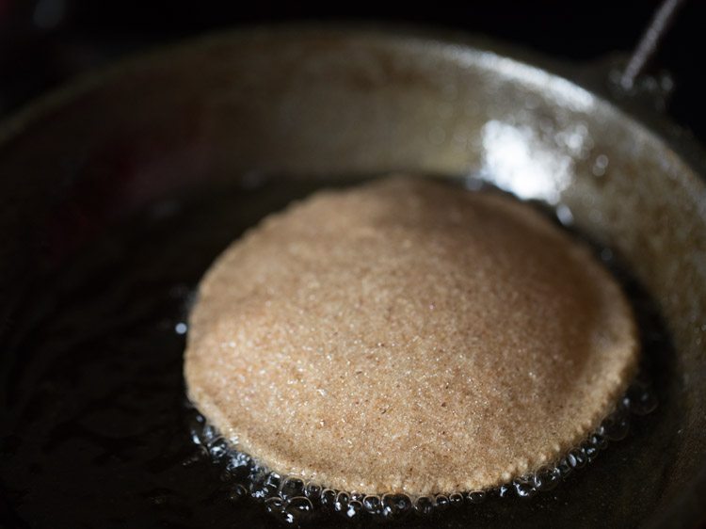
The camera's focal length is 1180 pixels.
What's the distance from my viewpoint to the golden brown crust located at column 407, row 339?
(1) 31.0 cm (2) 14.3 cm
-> (1) 31.0 cm
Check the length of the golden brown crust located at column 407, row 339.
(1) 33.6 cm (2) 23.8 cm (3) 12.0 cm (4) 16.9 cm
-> (3) 12.0 cm
